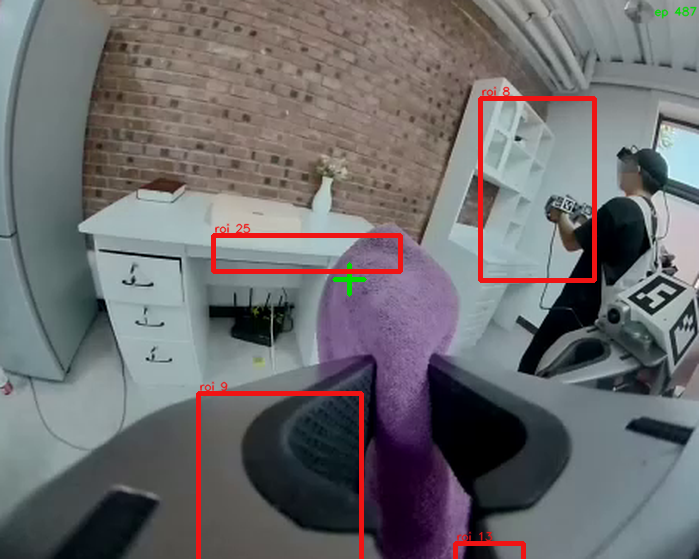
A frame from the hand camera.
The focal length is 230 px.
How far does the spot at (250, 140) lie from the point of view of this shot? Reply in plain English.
Seen from the camera, the spot at (250, 140) lies at a depth of 108.4 centimetres.

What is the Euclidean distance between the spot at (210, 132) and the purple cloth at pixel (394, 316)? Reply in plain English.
The straight-line distance between the spot at (210, 132) and the purple cloth at pixel (394, 316) is 137.4 centimetres.

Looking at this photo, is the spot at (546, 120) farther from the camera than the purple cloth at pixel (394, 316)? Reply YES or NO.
YES

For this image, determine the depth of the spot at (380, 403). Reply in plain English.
The z-distance from the camera to the spot at (380, 403) is 9.8 centimetres.

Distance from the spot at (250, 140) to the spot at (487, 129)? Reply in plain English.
The spot at (487, 129) and the spot at (250, 140) sit about 145.3 centimetres from each other.

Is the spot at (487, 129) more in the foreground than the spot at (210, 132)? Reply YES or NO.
NO

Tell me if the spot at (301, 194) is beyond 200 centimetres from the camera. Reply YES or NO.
NO

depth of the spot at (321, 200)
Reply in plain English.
The spot at (321, 200) lies at roughly 128.3 centimetres from the camera.

